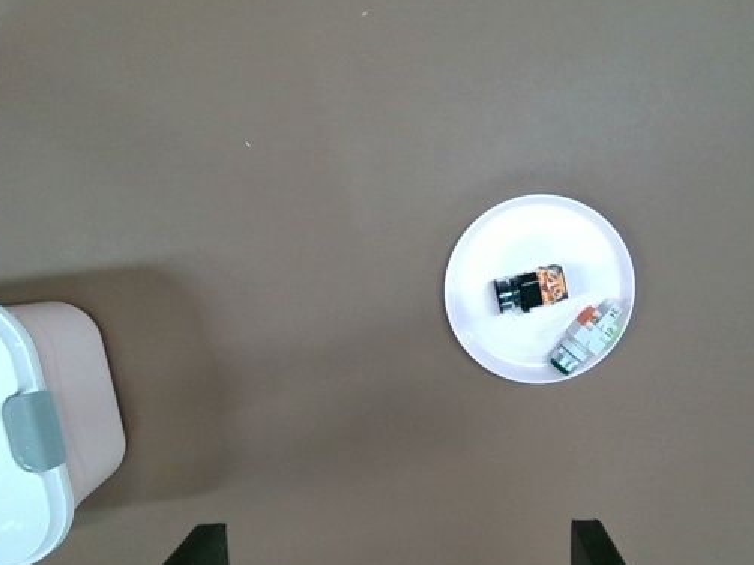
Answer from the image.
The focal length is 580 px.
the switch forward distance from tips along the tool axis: 391 millimetres.
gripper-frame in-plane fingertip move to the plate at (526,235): 102 millimetres right, then 96 millimetres up.
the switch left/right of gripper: Right.
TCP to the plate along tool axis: 419 millimetres.
